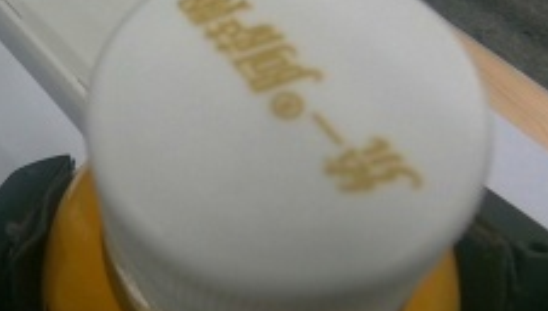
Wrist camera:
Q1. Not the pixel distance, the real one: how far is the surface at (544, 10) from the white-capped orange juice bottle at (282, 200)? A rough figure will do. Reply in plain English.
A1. The Euclidean distance from the surface at (544, 10) to the white-capped orange juice bottle at (282, 200) measures 154 cm.

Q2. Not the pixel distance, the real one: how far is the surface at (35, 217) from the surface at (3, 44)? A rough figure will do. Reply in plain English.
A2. The Euclidean distance from the surface at (35, 217) to the surface at (3, 44) measures 37 cm.

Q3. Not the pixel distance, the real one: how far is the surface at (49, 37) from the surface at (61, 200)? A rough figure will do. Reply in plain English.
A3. The Euclidean distance from the surface at (49, 37) to the surface at (61, 200) measures 36 cm.

